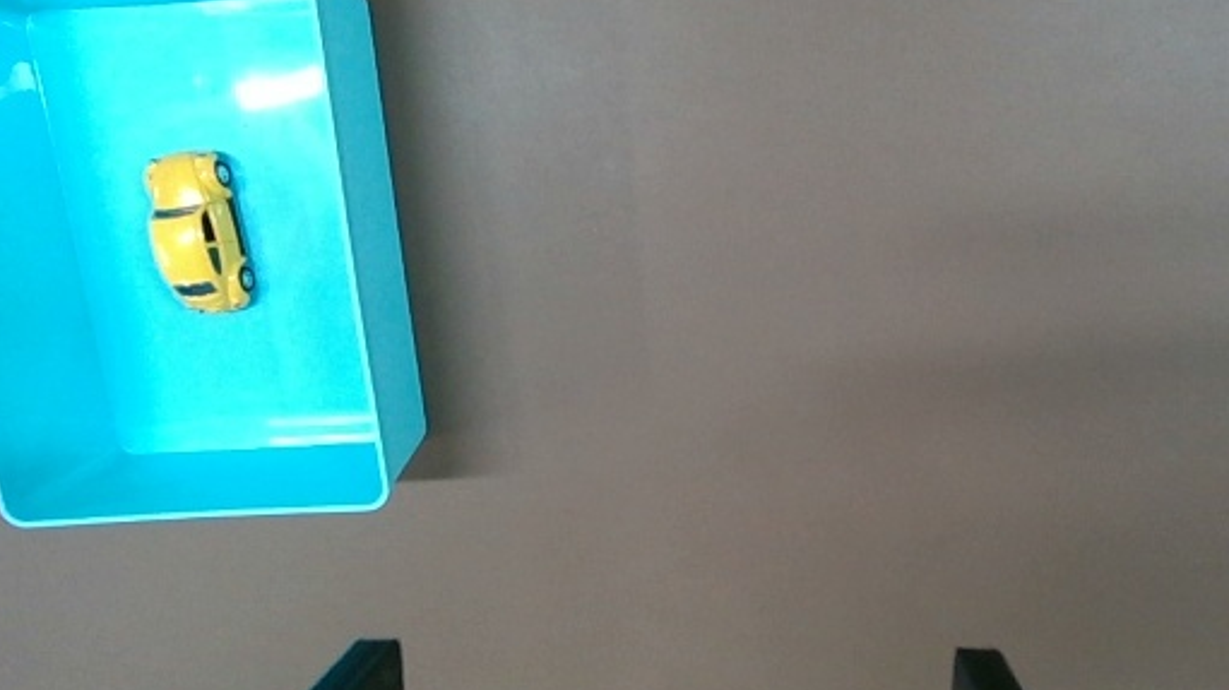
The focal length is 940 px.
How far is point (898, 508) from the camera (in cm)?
66.3
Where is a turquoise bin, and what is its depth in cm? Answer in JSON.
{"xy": [123, 405], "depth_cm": 65.2}
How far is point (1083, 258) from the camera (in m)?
0.63
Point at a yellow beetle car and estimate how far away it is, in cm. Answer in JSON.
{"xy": [193, 224], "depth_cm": 58.9}
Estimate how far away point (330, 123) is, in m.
0.52
